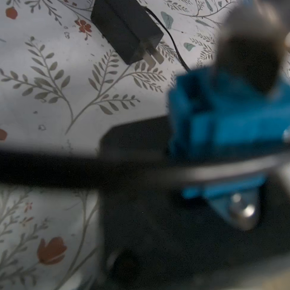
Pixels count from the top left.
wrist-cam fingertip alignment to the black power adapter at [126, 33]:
left 2.1 cm, up 8.7 cm
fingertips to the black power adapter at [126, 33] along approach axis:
11.0 cm
